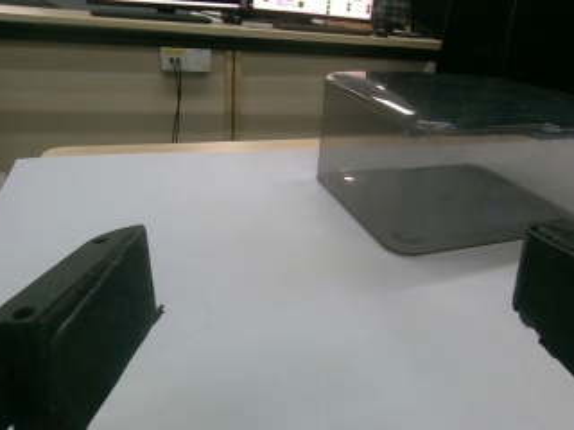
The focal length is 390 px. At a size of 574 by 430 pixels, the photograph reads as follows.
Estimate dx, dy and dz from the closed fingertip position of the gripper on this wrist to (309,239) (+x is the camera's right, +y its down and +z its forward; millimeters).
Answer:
(5, 11, 188)

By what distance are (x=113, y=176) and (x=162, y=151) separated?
13.4 cm

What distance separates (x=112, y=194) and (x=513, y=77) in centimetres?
151.5

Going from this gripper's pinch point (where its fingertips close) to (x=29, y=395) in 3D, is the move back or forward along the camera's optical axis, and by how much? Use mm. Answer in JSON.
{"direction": "back", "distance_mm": 54}

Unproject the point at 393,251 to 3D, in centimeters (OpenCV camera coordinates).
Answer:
(8.1, 2.8, 29.3)

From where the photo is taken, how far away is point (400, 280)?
263 millimetres

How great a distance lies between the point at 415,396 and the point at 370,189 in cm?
16.2

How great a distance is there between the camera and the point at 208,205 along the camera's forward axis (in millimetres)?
338

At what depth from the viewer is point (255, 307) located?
9.08 inches

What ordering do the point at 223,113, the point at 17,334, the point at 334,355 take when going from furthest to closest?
the point at 223,113 → the point at 334,355 → the point at 17,334

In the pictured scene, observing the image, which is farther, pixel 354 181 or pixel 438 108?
pixel 354 181

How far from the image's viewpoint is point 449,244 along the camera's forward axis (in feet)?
0.966

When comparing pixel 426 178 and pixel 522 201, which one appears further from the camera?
pixel 522 201

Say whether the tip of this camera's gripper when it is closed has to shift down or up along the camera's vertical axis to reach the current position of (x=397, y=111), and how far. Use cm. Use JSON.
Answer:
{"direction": "up", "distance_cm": 7.8}

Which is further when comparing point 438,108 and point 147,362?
point 438,108

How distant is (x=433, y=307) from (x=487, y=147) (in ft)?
0.371

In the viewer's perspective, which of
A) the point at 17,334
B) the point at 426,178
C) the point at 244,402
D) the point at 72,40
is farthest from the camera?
the point at 72,40

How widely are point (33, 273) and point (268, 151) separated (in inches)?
10.95

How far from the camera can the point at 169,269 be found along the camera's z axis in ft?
0.844

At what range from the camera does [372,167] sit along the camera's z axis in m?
0.300

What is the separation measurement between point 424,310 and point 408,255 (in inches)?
2.38

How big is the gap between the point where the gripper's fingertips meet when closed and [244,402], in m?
0.104

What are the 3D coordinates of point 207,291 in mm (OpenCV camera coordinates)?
(-49, 47, 241)

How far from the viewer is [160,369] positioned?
18.8 centimetres

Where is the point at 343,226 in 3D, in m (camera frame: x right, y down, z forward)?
(0.047, 0.010, 0.321)

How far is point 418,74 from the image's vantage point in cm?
38.9

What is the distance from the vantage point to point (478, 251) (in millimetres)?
302
